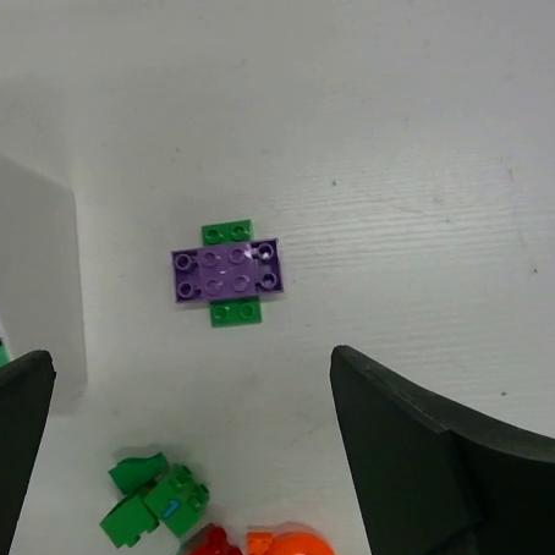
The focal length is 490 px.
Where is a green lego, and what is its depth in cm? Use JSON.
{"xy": [179, 498], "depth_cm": 28.5}
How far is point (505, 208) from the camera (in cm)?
28.0
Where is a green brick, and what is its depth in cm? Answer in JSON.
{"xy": [130, 518], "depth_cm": 29.0}
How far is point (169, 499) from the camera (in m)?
0.28
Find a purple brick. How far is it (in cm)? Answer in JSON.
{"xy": [227, 268], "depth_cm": 28.1}
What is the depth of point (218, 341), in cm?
31.2
